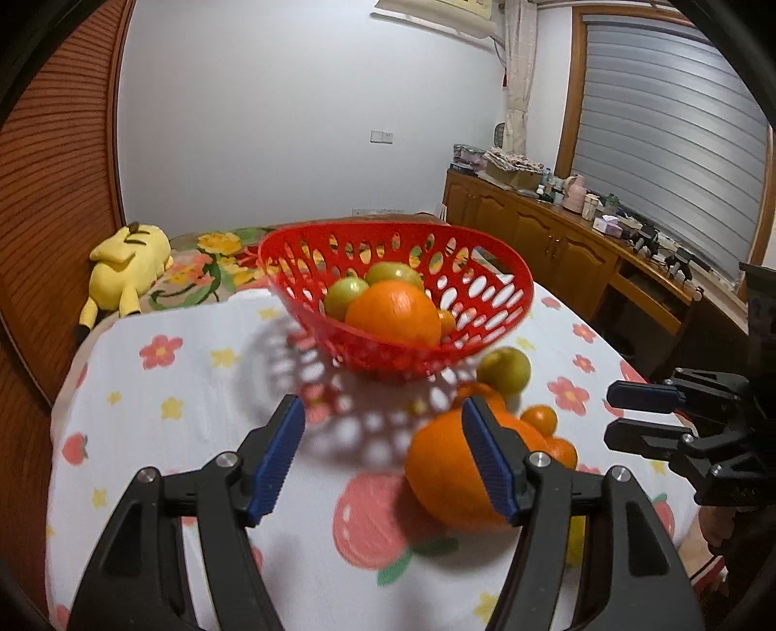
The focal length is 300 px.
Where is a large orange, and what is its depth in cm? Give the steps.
Location: (394, 312)
Opposite edges: (350, 303), (439, 319)
Size in pixels = √((439 − 350)² + (319 − 303)²) = 90 px
Actual size ≈ 7.4 cm
Depth = focal length × actual size ÷ size in pixels = 300 × 7.4 ÷ 90 = 24.7 cm
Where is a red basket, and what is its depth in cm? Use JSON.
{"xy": [308, 255], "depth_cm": 31.2}
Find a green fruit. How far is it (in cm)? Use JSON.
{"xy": [346, 290], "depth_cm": 28.5}
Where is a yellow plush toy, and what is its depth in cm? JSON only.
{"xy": [141, 257], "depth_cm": 67.5}
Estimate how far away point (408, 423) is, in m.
0.232
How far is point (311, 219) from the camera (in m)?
2.038
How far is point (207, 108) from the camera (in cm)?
125.6
